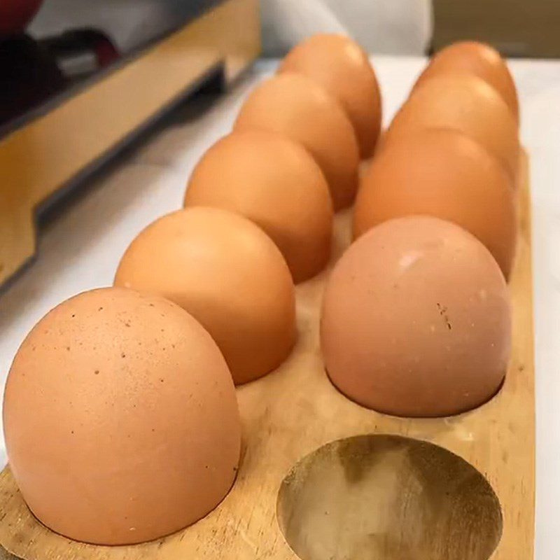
How distant is the brown egg seen at [121, 418] from the egg seen at [417, 319]?
6.9 centimetres.
Roughly how far is point [389, 266] from point [234, 317] in the actual scene?
3.7 centimetres.
Please report the distance between the lens and the brown egg seen at [121, 418].
24.8 centimetres.
In this picture, how far from the camera is point [389, 266]?
28.5 centimetres.
Checking: how far is the egg seen at [417, 319] from my camera right now?
27.9 centimetres.
Am I right that point [355, 362] is closer to the camera than point [271, 186], or not? (yes/no)
Yes.
